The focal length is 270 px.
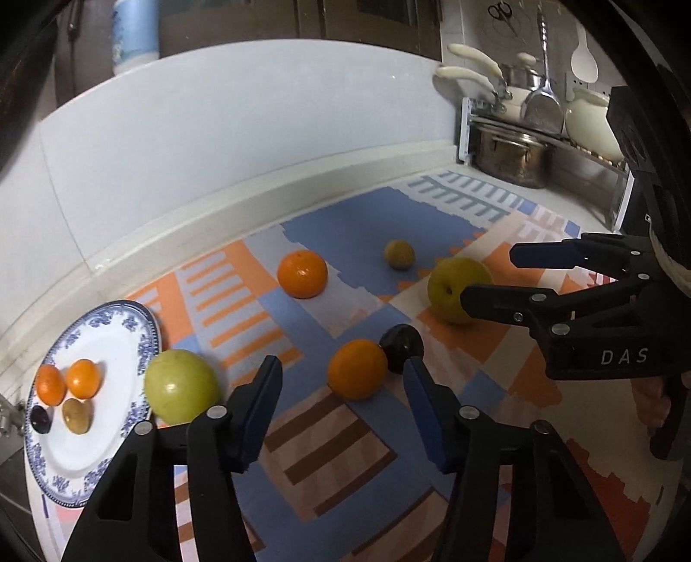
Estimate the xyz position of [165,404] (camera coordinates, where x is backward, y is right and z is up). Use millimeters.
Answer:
(-112, -97, -61)

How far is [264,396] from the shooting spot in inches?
3.46

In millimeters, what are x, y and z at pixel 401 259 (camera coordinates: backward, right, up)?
(-225, 51, 30)

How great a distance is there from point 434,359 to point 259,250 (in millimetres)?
208

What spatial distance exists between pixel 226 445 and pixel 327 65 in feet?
1.34

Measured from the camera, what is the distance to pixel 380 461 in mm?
118

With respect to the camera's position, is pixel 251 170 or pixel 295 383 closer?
pixel 295 383

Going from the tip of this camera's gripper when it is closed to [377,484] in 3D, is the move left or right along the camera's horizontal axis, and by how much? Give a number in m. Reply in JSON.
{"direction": "right", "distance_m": 0.018}

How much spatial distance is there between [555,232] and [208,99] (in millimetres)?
480

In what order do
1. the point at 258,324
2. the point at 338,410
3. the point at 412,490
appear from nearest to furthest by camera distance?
the point at 412,490
the point at 338,410
the point at 258,324

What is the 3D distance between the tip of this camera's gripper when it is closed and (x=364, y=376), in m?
0.01

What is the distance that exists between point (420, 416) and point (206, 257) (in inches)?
10.62

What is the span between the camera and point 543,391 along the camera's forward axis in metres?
0.13

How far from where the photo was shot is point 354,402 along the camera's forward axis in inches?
5.76

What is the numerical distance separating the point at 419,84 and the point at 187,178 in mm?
432

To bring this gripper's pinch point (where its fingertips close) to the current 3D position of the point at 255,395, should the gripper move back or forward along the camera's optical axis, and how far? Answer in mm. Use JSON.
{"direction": "back", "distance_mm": 46}

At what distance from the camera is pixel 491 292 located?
0.11 meters

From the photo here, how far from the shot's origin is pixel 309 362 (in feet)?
0.56

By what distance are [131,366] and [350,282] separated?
0.20m

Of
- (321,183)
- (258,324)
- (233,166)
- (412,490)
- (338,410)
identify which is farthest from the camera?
(321,183)

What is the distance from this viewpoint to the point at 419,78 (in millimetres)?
359

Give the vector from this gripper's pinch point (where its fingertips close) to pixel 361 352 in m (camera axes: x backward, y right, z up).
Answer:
(-0.009, 0.010, 0.003)

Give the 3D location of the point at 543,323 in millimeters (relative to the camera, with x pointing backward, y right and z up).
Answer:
(-81, 78, -12)

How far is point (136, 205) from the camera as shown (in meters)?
0.22

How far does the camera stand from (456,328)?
0.18m

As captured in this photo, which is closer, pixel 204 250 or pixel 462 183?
pixel 204 250

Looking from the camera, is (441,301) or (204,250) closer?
(441,301)
